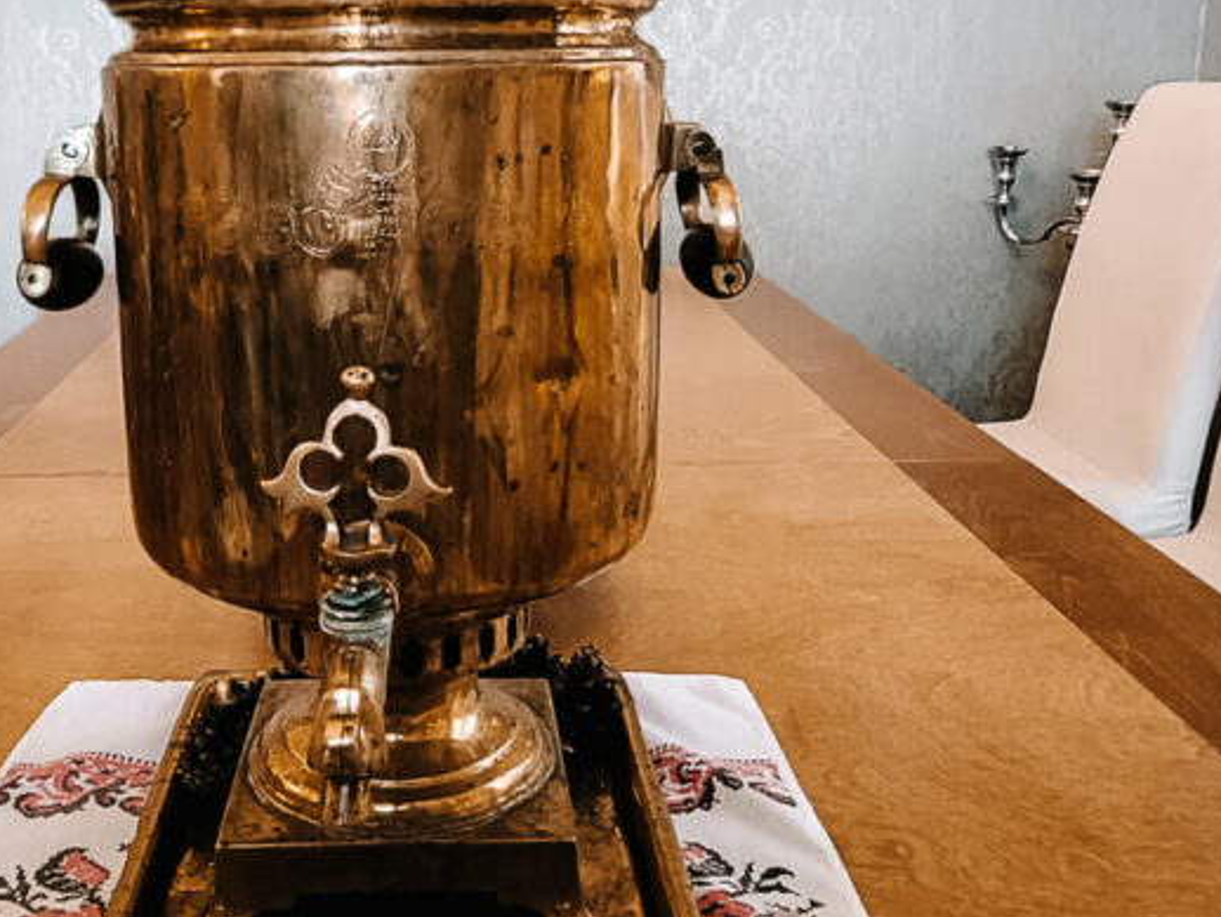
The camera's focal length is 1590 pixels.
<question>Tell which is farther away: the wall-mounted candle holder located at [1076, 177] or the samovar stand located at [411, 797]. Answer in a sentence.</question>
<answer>Out of the wall-mounted candle holder located at [1076, 177] and the samovar stand located at [411, 797], the one further from the camera is the wall-mounted candle holder.</answer>
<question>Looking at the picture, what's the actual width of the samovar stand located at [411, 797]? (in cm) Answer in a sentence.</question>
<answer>Measured across, the samovar stand located at [411, 797] comes to 17.3 centimetres.</answer>
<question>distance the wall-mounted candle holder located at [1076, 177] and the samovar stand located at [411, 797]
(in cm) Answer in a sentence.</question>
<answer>The distance of the wall-mounted candle holder located at [1076, 177] from the samovar stand located at [411, 797] is about 196.7 centimetres.</answer>
